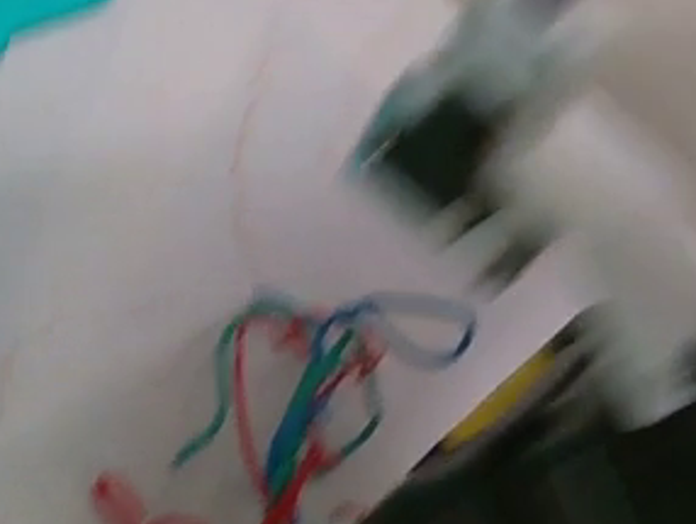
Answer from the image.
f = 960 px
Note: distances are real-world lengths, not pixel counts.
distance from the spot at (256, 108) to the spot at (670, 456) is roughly 0.290 m
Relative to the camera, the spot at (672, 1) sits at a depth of 0.604 m.
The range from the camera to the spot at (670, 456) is 0.161 m.
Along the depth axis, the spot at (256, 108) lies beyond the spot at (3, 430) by 0.163 m.
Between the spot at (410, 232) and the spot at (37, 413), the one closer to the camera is the spot at (37, 413).
